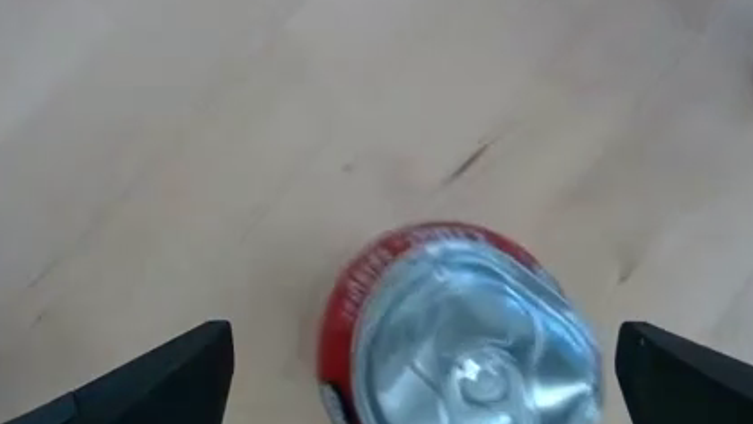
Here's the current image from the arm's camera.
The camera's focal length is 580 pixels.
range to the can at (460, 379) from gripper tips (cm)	1.7
